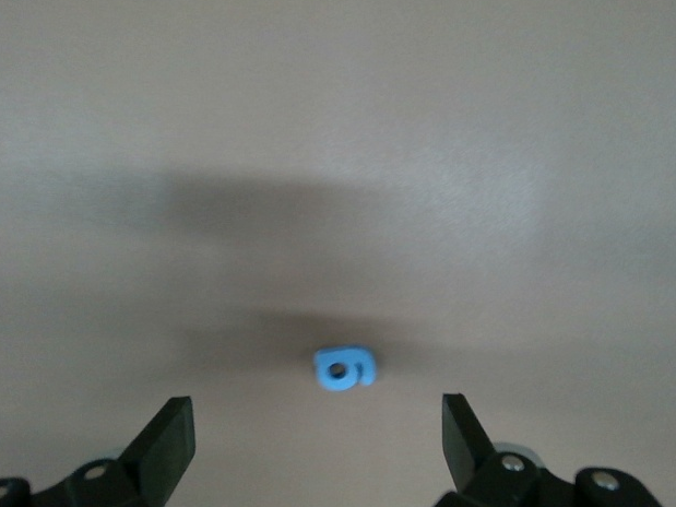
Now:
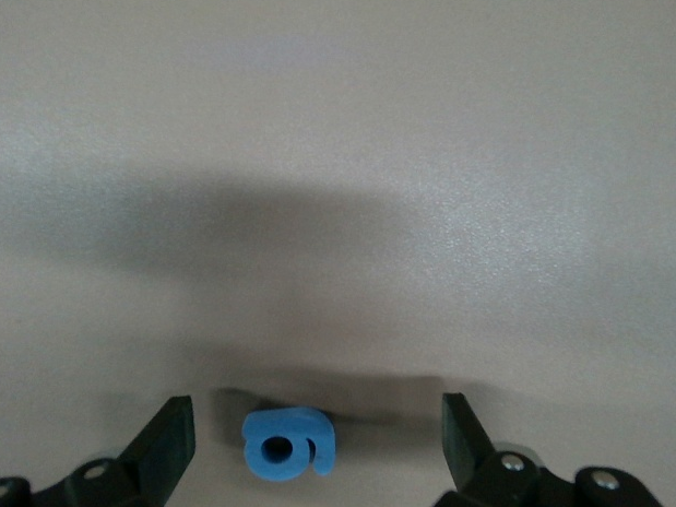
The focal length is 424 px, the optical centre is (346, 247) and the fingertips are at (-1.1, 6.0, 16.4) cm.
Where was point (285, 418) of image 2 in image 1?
[341, 351]
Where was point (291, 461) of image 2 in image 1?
[346, 378]
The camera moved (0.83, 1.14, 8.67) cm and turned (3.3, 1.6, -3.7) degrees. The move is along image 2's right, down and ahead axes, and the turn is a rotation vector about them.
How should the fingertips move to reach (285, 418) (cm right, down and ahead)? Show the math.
Same point in image 1: (341, 351)
Lens distortion: small
With the camera's turn undone = (341, 351) rotated by (-3.3, -1.6, 3.7) degrees = (321, 376)
Disparity in y = 376 - 418 = -42 px
Pixels from centre = 376 - 247 = 129 px
Depth = (focal length * move down - pixels from centre * move ahead) / disparity = (424 * 1.14 - 129 * 8.67) / (-42) = (483.36 - 1118.43) / (-42) = -635.07 / (-42) = 15.1 cm
Right of the camera = (x - centre x) * depth / focal length = (285 - 346) * 15.1 / 424 = -2.2 cm
Down from the camera = (y - centre y) * depth / focal length = (418 - 247) * 15.1 / 424 = 6.1 cm
Offset = (right, down, depth) - fingertips = (-2.2, 6.1, 15.1) - (-1.1, 6.0, 16.4) = (-1.1, 0.1, -1.3) cm
Between the fingers? yes
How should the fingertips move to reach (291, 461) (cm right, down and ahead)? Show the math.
Same point in image 1: (346, 378)
Lens distortion: small
With the camera's turn undone = (346, 378) rotated by (-3.3, -1.6, 3.7) degrees = (325, 405)
Disparity in y = 405 - 461 = -56 px
Pixels from centre = 405 - 247 = 158 px
Depth = (focal length * move down - pixels from centre * move ahead) / disparity = (424 * 1.14 - 158 * 8.67) / (-56) = (483.36 - 1369.86) / (-56) = -886.5 / (-56) = 15.8 cm
Right of the camera = (x - centre x) * depth / focal length = (291 - 346) * 15.8 / 424 = -2.0 cm
Down from the camera = (y - centre y) * depth / focal length = (461 - 247) * 15.8 / 424 = 8.0 cm
Offset = (right, down, depth) - fingertips = (-2.0, 8.0, 15.8) - (-1.1, 6.0, 16.4) = (-0.9, 2.0, -0.6) cm
Between the fingers? no
